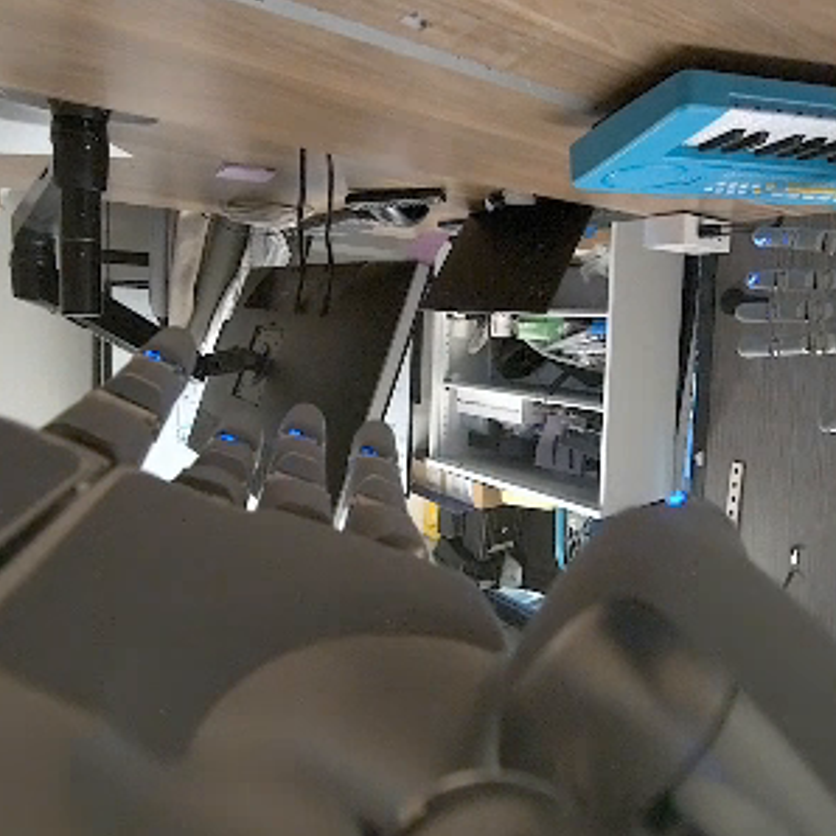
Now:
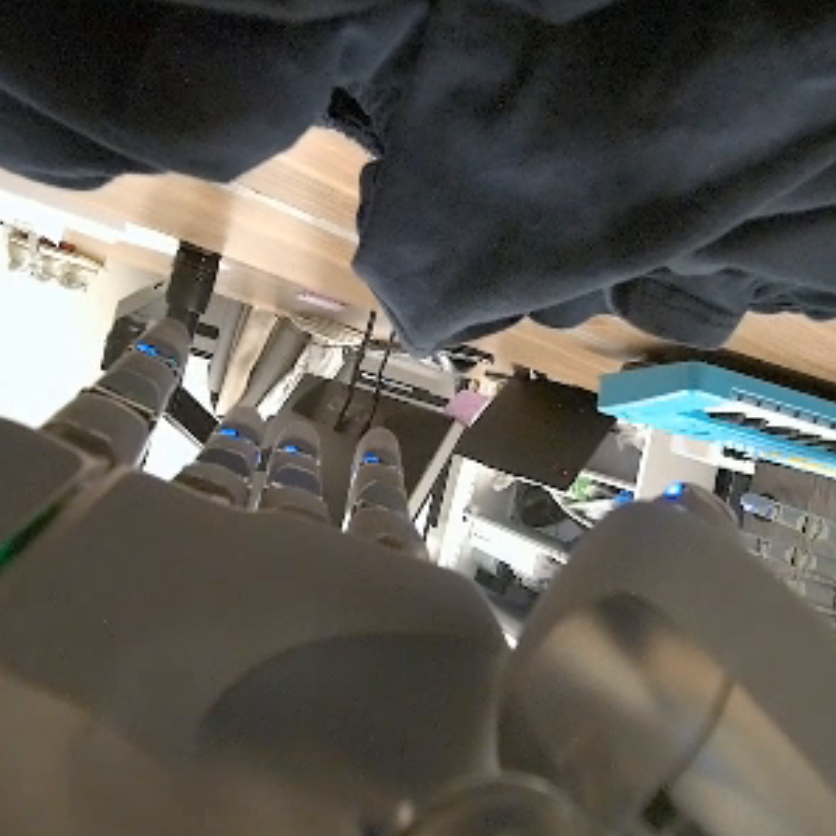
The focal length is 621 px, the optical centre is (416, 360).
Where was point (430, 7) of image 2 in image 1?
out of view
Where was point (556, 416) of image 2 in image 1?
[521, 241]
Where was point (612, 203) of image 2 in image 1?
out of view
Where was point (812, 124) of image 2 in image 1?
out of view
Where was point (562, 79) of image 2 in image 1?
out of view
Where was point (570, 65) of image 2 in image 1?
out of view
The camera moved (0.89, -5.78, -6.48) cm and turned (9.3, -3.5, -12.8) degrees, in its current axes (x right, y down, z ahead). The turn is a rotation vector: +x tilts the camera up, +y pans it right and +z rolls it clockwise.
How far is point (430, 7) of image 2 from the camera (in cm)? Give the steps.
Same point in image 1: out of view, so can't triangulate
Depth: about 14.0 cm
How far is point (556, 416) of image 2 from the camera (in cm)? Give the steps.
Same point in image 1: (521, 241)
Lens distortion: small, but non-square pixels can throw off triangulation
Depth: about 106.7 cm
